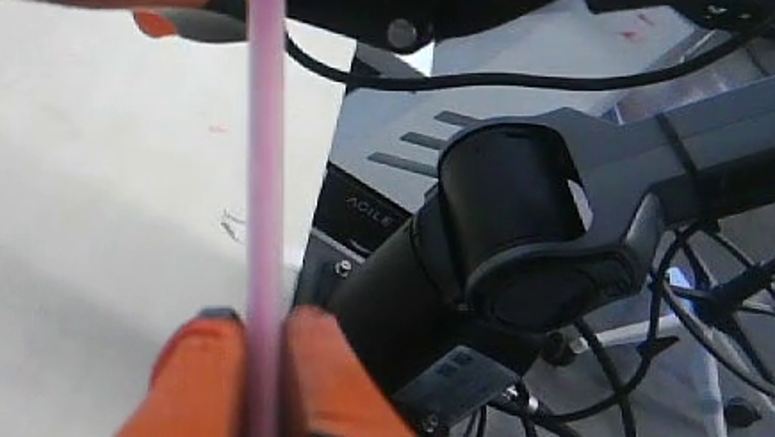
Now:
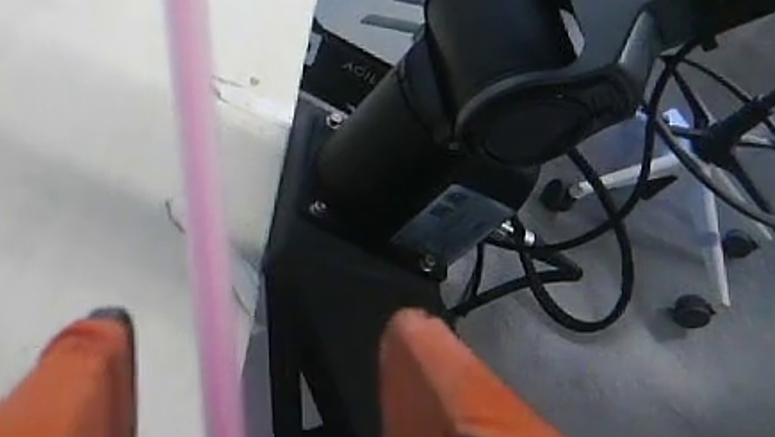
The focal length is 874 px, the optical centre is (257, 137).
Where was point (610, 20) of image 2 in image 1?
[617, 198]
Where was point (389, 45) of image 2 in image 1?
[394, 184]
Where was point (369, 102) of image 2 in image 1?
[380, 254]
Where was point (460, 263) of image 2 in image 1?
[462, 425]
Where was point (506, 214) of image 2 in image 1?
[512, 379]
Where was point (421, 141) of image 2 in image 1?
[430, 299]
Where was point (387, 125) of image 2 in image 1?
[397, 280]
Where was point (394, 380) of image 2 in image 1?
on the gripper
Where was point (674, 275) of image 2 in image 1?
out of view
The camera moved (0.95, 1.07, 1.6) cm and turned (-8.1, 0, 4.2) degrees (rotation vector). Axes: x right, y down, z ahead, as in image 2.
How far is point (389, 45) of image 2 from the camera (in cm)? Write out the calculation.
In image 1: (394, 184)
Lens distortion: small
Corrected for the turn = (394, 184) rotated by (8.1, 0, -4.2) degrees = (393, 50)
Disparity in y = 50 - 45 = 5 px, too small to triangulate
Estimated depth ~ 202.8 cm
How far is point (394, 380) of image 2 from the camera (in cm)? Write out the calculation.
In image 1: it moves with the camera, so can't triangulate
Estimated depth ~ 11.0 cm
